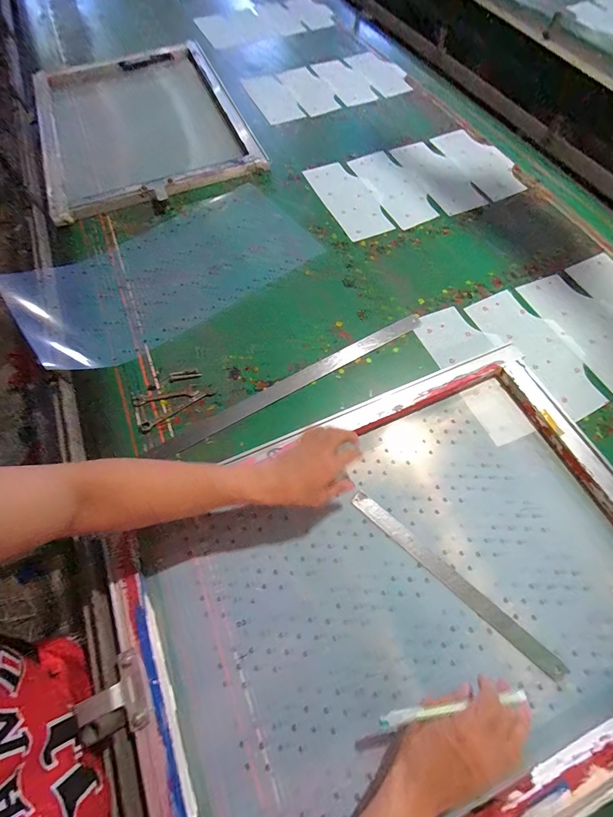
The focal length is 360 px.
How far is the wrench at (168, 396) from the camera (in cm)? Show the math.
Edges: (132, 402), (198, 391)
Actual size parallel to the image plane ≈ 12.2 cm
Size in the image = √((198 - 132)² + (402 - 391)²) = 67 px
Depth = focal length · actual size / size in the image = 360 · 12.2 / 67 = 65.6 cm
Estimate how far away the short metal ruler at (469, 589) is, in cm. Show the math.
Edges: (354, 494), (564, 677)
Actual size parallel to the image plane ≈ 39.8 cm
Size in the image = √((564 - 354)² + (677 - 494)²) = 279 px
Depth = focal length · actual size / size in the image = 360 · 39.8 / 279 = 51.4 cm
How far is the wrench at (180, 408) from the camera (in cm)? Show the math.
Edges: (140, 432), (213, 391)
Actual size parallel to the image plane ≈ 14.8 cm
Size in the image = √((213 - 140)² + (432 - 391)²) = 84 px
Depth = focal length · actual size / size in the image = 360 · 14.8 / 84 = 63.4 cm
